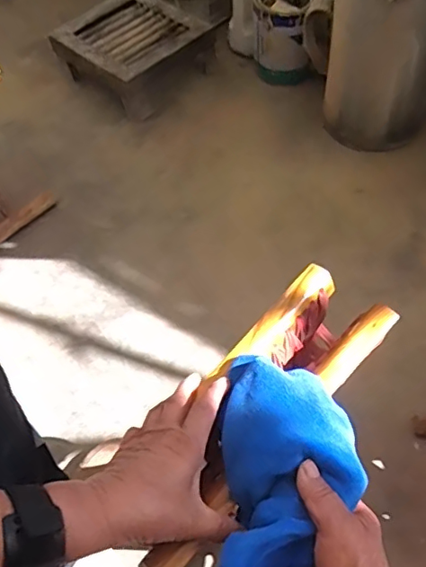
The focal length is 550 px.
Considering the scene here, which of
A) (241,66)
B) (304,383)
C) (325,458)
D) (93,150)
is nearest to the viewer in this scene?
(325,458)

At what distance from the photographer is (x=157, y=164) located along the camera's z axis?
120.1 cm

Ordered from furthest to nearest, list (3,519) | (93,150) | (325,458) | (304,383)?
(93,150)
(304,383)
(325,458)
(3,519)

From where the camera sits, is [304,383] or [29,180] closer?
[304,383]

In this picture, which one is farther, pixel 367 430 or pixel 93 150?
pixel 93 150

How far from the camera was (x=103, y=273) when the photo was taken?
1.062 metres

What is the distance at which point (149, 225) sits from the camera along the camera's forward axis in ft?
3.655

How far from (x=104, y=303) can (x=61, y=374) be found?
5.83 inches

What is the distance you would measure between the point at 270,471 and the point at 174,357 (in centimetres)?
55.5

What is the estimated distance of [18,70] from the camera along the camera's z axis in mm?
1411

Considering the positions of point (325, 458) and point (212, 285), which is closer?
point (325, 458)

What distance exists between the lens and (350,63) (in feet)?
3.429

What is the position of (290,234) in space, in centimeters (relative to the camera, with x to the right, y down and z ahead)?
(14.8, -8.9, 104.2)

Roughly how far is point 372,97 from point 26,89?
0.791 metres

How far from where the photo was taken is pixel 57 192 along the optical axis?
1148 millimetres

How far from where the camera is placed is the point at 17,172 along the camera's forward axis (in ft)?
4.046

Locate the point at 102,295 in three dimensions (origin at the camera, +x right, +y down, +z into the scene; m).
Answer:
(-0.196, 0.025, 1.020)

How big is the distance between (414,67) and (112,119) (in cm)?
66.4

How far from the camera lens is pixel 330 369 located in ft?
1.605

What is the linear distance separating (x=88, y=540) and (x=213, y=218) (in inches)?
31.69

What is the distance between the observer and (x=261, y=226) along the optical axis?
3.489 ft

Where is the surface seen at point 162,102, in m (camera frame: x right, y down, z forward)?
(-0.107, -0.393, 1.286)

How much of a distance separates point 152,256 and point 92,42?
0.552 meters
